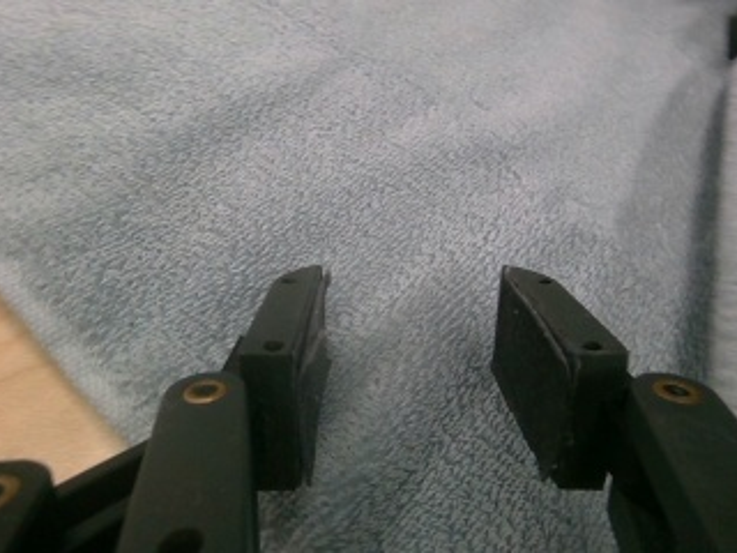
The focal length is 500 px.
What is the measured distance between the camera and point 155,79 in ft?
0.484

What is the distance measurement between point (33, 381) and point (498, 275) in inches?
4.34

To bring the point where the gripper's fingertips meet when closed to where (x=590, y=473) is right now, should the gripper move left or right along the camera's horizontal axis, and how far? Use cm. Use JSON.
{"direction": "right", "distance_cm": 2.4}

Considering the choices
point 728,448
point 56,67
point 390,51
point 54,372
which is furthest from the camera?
point 390,51

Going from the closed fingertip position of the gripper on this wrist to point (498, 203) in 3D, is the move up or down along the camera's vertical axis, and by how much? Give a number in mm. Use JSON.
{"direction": "up", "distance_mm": 30}

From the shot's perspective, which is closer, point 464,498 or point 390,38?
point 464,498

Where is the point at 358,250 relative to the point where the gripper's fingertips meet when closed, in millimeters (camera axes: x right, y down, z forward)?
(-11, -14, 11)

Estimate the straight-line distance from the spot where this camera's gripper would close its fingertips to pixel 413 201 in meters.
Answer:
0.041

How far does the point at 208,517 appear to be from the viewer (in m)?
0.047

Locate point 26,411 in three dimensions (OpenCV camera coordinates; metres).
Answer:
(-0.069, 0.027, 0.099)

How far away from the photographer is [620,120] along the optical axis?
0.644 ft

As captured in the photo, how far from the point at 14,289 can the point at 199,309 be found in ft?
0.113

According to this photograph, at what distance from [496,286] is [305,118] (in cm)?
7.9

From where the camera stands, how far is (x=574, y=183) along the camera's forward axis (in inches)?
6.67

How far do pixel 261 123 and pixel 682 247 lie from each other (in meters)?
0.143

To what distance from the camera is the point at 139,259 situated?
10.6 cm

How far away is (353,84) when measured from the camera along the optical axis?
17.1 cm

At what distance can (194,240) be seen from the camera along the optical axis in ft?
0.373

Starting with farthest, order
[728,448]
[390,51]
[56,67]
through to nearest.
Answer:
[390,51], [56,67], [728,448]

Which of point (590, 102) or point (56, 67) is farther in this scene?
point (590, 102)

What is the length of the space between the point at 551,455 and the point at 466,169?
0.105 metres

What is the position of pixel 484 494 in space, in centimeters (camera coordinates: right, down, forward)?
(2.2, 4.1, 9.5)

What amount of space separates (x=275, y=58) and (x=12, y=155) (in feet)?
0.284

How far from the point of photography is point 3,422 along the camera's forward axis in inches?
3.81

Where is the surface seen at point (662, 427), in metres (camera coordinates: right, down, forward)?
(0.035, 0.018, 0.060)

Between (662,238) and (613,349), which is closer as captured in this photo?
(613,349)

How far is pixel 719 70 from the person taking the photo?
0.774 feet
